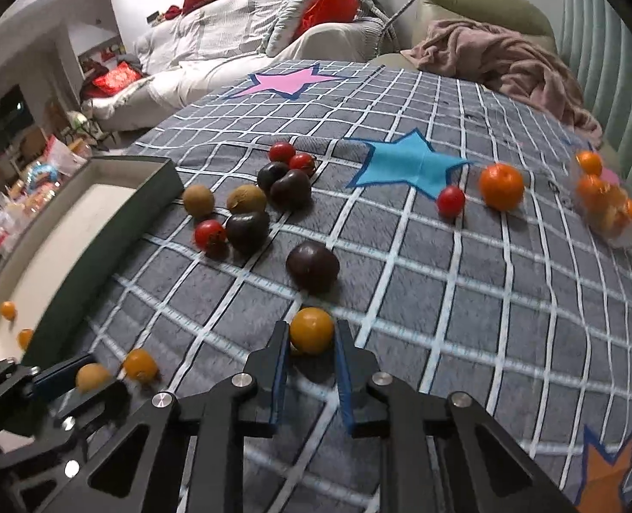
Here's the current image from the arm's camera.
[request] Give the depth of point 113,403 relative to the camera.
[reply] 97 mm.
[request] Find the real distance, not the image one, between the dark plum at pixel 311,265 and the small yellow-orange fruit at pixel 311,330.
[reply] 37 mm.
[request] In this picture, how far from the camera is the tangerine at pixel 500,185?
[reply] 158 mm.
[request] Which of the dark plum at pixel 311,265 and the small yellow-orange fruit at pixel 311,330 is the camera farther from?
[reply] The dark plum.
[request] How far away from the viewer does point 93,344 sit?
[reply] 131 mm.
